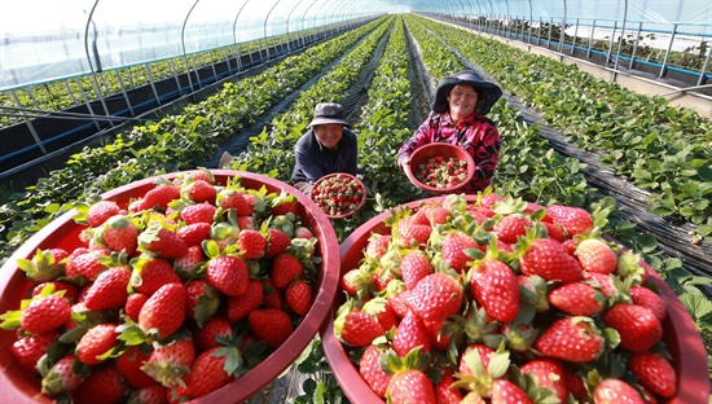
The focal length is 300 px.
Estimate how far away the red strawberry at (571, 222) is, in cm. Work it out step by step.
Opposite edges: (543, 219), (593, 225)
Actual size ~ 6.7 cm
Size in the image = sqrt((593 - 543)**2 + (225 - 219)**2) = 50 px
Distance from the camera = focal length * actual size / size in the image = 300 * 6.7 / 50 = 40.2 cm
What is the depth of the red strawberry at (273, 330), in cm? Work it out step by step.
Opposite edges: (249, 327), (292, 327)
Actual size ~ 5.0 cm
Size in the image = 292 - 249 = 43 px
Distance from the camera = focal length * actual size / size in the image = 300 * 5.0 / 43 = 34.9 cm
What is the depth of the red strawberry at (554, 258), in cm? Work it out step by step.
Opposite edges: (520, 256), (581, 274)
Actual size ~ 6.5 cm
Size in the image = sqrt((581 - 520)**2 + (274 - 256)**2) = 64 px
Distance from the camera = focal length * actual size / size in the image = 300 * 6.5 / 64 = 30.5 cm
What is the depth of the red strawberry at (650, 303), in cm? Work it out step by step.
Opposite edges: (630, 289), (666, 313)
Actual size ~ 4.4 cm
Size in the image = sqrt((666 - 630)**2 + (313 - 289)**2) = 43 px
Distance from the camera = focal length * actual size / size in the image = 300 * 4.4 / 43 = 30.7 cm
